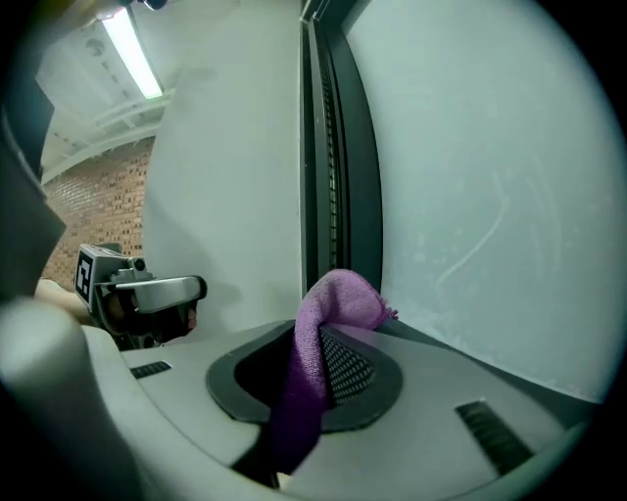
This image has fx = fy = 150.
So is the surface at <201, 227> further from the camera than 300 mm, would you say? Format: JSON
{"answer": false}
Is the surface at <282, 191> less than 400 mm out from the lens? Format: JSON
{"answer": true}
Distance between the surface at <411, 250> and the surface at <326, 159> please
Report lengths in mm. A rough figure will do. Format: JSON
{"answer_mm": 148}
Could you work out the distance between the surface at <282, 191> and the surface at <413, 269>? Report lengths in mm. A rough figure will do. Format: JSON
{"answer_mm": 231}
